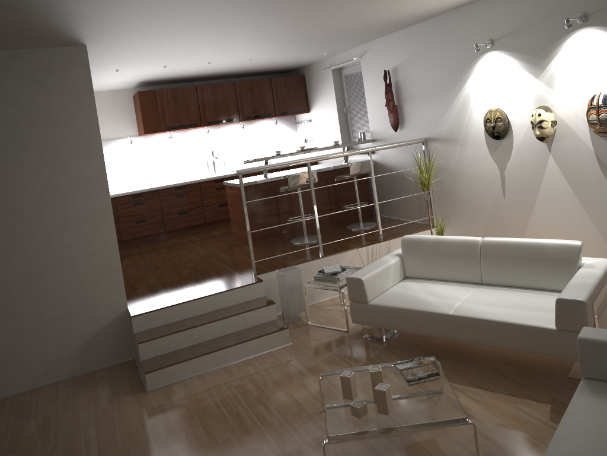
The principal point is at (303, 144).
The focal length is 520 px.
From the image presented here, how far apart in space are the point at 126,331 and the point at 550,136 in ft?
13.4

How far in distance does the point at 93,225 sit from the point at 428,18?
397 centimetres

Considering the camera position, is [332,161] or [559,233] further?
[332,161]

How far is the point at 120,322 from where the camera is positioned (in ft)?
15.1

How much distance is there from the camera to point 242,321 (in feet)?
14.9

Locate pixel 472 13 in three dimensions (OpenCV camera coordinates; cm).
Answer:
(166, -129, 512)

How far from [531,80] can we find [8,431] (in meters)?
4.95

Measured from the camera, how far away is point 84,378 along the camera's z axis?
4.37 m

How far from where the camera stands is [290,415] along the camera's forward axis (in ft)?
11.0

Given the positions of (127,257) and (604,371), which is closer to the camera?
(604,371)

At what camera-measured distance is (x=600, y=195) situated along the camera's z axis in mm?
4163

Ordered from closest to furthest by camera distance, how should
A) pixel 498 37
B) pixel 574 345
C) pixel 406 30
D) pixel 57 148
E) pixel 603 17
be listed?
pixel 574 345, pixel 603 17, pixel 57 148, pixel 498 37, pixel 406 30

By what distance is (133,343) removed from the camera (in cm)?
464

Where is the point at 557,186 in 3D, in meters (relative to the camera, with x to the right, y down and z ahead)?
(2.21, 0.36, 4.52)

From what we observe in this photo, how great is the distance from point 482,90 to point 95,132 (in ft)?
12.1

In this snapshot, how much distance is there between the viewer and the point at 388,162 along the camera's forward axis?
22.4 ft

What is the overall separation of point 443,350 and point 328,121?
4686 millimetres

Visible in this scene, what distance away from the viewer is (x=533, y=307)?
352 centimetres

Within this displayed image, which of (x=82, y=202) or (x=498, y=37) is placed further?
(x=498, y=37)

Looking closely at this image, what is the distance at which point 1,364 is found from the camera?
4.21 m

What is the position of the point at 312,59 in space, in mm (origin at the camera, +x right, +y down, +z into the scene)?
(137, -1280, 7761)

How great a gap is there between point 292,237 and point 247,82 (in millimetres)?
2831

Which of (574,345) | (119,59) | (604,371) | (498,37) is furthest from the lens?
(119,59)
